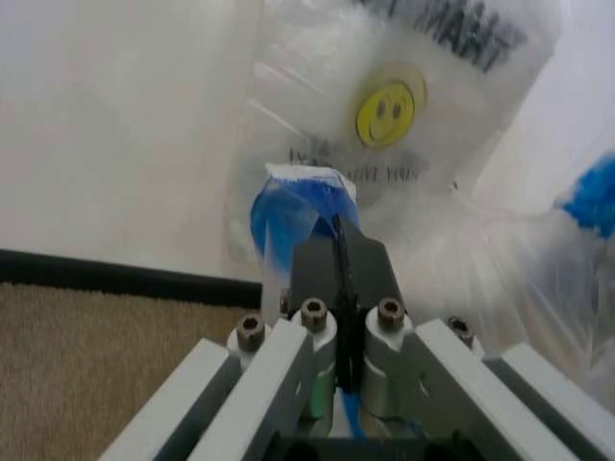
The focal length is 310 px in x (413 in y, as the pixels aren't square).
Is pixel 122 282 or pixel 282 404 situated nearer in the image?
pixel 282 404

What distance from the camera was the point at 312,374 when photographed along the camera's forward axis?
0.274 feet

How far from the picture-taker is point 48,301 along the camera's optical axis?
18.04 inches

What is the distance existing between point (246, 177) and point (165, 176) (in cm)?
14.2

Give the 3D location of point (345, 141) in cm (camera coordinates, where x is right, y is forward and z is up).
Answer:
(4.2, 33.7, 7.3)

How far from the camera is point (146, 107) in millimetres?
354

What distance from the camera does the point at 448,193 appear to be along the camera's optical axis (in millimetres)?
488

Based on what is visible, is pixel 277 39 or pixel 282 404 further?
pixel 277 39

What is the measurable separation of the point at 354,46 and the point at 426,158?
0.191 meters

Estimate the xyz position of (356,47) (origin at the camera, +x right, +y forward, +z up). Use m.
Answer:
(0.047, 0.290, 0.129)

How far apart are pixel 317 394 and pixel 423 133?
14.40 inches

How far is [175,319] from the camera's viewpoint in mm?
516

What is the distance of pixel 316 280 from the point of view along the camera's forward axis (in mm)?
105

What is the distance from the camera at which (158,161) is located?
393mm

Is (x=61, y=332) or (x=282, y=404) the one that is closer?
(x=282, y=404)

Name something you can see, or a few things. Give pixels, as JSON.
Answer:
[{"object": "garbage bag", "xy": [300, 206]}]

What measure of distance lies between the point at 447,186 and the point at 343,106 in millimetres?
244

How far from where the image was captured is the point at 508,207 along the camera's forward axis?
1.818 ft
